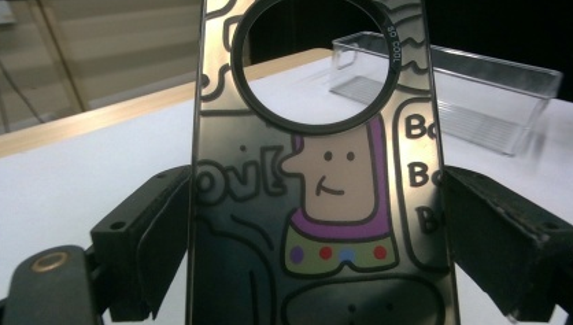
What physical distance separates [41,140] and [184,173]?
0.379 metres

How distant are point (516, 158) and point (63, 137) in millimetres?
529

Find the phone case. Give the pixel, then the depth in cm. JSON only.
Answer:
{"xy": [318, 198], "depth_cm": 7.9}

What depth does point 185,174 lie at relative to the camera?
8.3cm

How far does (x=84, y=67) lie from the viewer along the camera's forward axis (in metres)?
1.250

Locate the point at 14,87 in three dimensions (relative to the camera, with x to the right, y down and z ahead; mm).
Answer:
(-1020, -283, 1100)

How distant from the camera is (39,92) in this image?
116.2 centimetres

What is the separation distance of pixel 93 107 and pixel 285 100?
1296mm

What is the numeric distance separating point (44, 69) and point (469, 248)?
59.28 inches

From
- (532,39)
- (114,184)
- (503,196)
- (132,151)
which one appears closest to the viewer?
(503,196)

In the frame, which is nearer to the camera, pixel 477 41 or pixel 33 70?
pixel 477 41

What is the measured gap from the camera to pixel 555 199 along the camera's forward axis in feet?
0.908

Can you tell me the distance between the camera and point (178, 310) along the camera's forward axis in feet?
0.575

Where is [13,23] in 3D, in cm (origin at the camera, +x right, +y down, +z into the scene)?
(-95.0, -48.1, 102.4)

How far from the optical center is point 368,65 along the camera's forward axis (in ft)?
1.333

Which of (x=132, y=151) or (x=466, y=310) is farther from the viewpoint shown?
(x=132, y=151)

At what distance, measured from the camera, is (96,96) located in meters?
1.338

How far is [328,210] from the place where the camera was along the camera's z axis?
7.8cm
